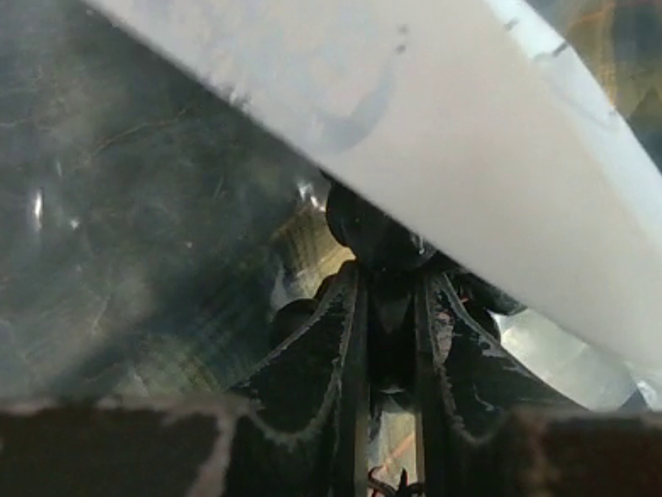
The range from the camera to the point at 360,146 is 13.0 centimeters.
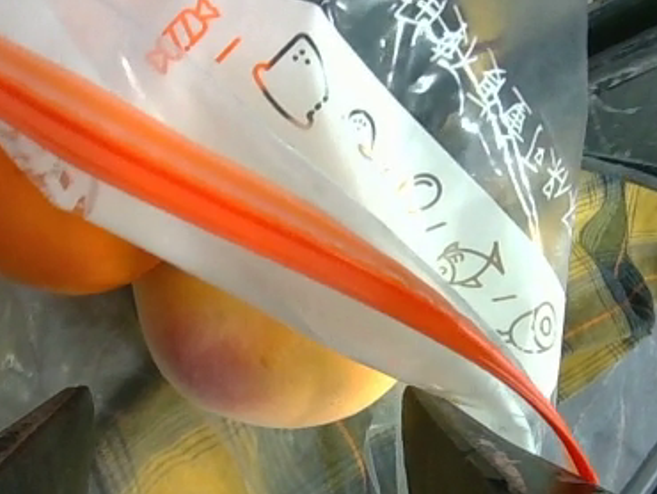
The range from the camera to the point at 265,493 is 22.2 centimeters.
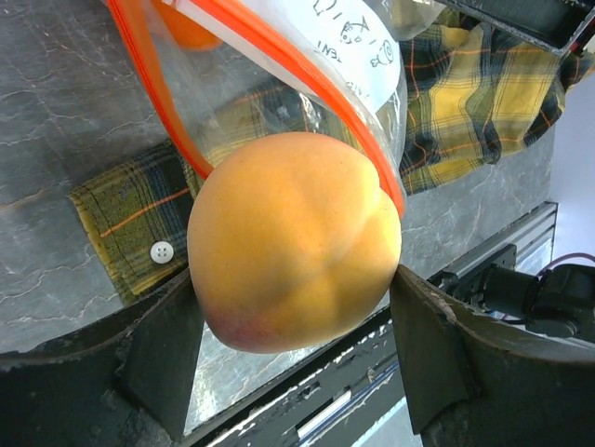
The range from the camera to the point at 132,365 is 8.0 centimeters.
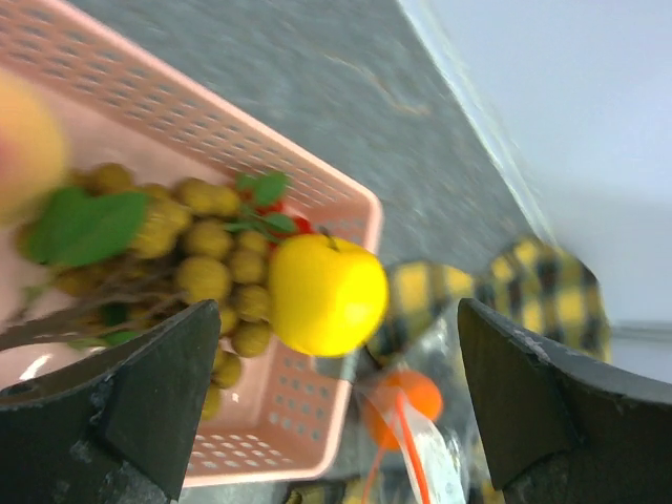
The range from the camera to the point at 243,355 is 25.6 centimeters.
